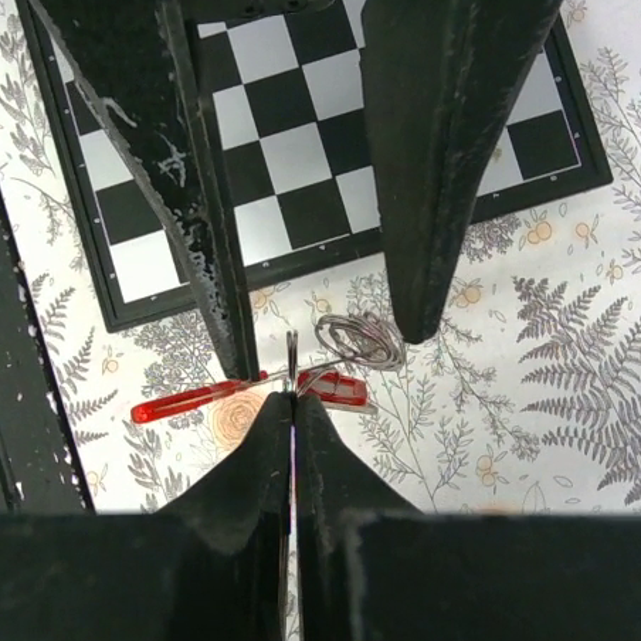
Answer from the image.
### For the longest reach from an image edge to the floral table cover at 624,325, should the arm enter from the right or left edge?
Left.

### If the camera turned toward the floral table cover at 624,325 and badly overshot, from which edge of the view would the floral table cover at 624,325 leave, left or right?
Left.

